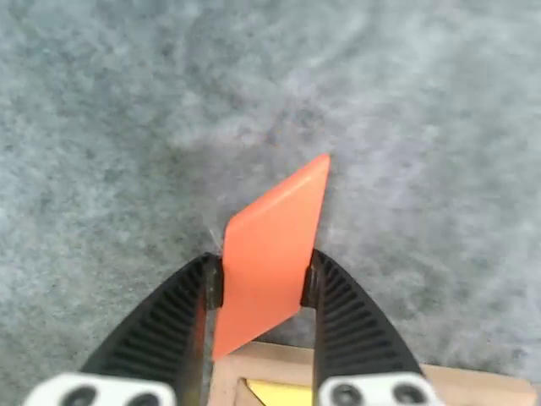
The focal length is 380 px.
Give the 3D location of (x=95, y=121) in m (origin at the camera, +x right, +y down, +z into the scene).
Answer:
(-0.052, -0.023, 0.110)

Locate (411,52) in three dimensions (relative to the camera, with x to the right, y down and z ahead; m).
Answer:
(0.037, -0.042, 0.106)

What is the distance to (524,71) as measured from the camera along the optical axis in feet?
0.356

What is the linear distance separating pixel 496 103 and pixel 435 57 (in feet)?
0.077

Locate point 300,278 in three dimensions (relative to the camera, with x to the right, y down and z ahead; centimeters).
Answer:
(0.7, 2.3, 11.9)

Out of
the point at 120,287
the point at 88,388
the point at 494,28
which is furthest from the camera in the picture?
the point at 120,287

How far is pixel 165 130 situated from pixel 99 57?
0.025m

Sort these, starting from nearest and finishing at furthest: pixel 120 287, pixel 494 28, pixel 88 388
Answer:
pixel 88 388, pixel 494 28, pixel 120 287

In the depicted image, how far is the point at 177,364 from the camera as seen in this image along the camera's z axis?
0.272 feet

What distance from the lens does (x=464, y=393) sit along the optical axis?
139 mm

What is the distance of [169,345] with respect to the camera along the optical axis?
0.087 metres

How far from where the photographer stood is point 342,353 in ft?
0.282

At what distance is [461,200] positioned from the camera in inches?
4.81

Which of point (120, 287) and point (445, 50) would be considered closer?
point (445, 50)

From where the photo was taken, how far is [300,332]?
0.138 m

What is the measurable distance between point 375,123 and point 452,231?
46 millimetres

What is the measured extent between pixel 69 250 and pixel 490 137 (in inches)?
5.36

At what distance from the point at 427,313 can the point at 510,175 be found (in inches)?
2.15

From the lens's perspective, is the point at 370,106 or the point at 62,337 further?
the point at 62,337

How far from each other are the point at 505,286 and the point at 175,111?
0.125m

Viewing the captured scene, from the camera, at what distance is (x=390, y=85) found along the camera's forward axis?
109 mm

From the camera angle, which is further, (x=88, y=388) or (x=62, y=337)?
(x=62, y=337)

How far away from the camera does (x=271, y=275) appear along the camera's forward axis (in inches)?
4.64
